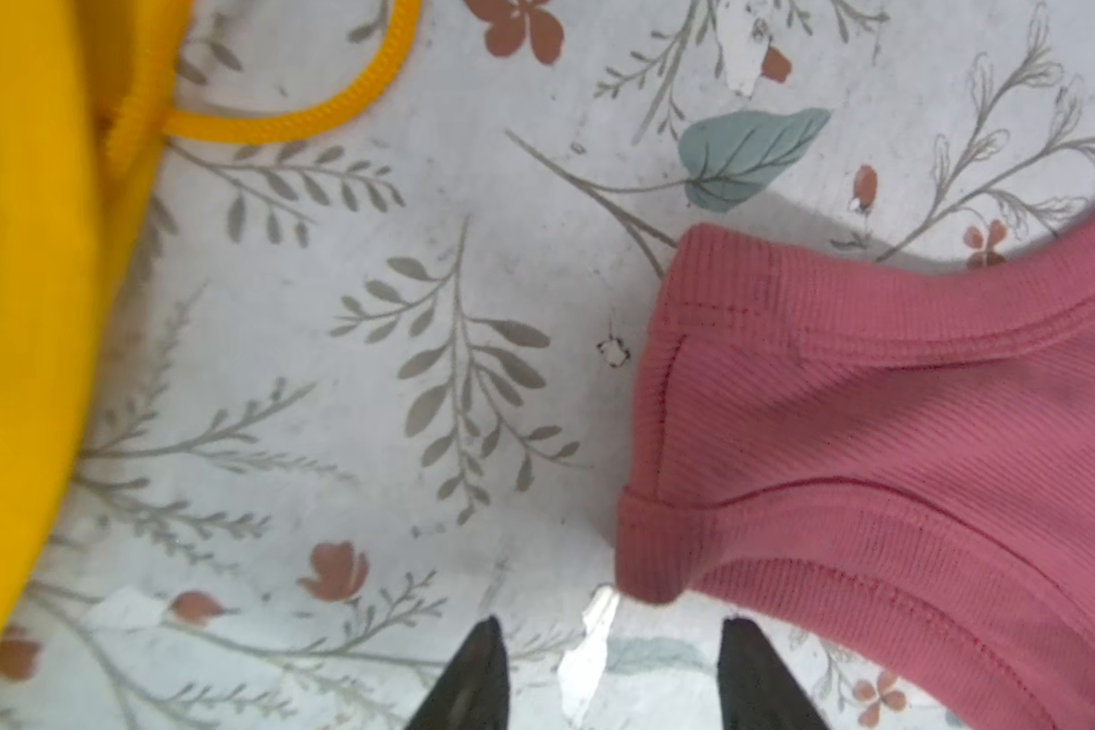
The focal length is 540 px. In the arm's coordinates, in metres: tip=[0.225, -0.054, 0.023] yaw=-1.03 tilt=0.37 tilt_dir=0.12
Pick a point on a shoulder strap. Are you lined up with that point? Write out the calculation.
Shoulder strap: at (696, 400)
Where the gripper would land: (601, 586)
Error right in the image: about 0.017 m
Error up in the image: about 0.039 m
Image right, in the arm's axes = (cos(yaw), sin(yaw)) = (cos(-1.03), sin(-1.03)) = (0.515, -0.857)
Image up, in the arm's axes = (-sin(yaw), cos(yaw)) = (0.857, 0.515)
Move = error right * image right + error up * image up = 0.017 * (0.515, -0.857) + 0.039 * (0.857, 0.515) = (0.042, 0.006) m
Goal = tip + move = (0.225, -0.054) + (0.042, 0.006) = (0.267, -0.048) m
Distance to move = sqrt(0.042^2 + 0.006^2) = 0.042 m
Lined up (within 0.02 m)? 0.042 >= 0.02, so no
